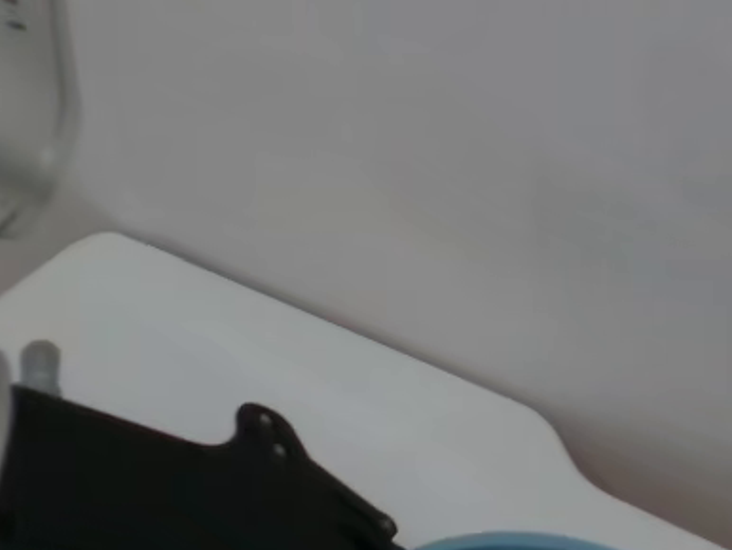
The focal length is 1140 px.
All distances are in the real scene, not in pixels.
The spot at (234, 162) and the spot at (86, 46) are 11.7 cm apart.
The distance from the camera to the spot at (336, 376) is 59.0 cm.
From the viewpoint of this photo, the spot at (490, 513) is 49.4 cm away.
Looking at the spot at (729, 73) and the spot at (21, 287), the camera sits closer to the spot at (729, 73).
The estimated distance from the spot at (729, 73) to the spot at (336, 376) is 29.6 cm.
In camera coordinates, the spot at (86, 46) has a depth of 62.4 cm.
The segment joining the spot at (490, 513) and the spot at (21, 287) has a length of 39.2 cm.
